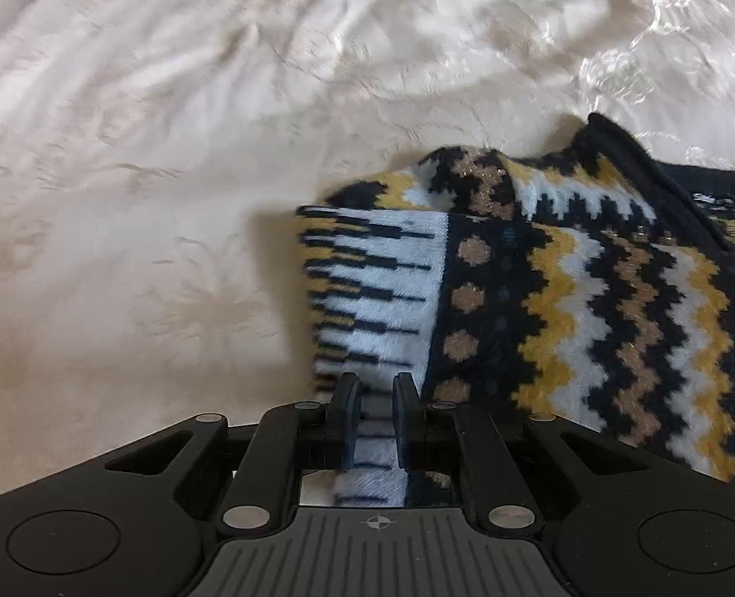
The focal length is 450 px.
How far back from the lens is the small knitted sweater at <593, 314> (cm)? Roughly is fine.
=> 15 centimetres
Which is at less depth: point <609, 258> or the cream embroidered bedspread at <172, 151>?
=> point <609, 258>
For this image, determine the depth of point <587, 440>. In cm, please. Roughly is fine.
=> 8 centimetres
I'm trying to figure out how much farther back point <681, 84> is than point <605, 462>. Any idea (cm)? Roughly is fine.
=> 15 centimetres
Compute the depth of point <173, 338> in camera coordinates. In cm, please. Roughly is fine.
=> 19 centimetres
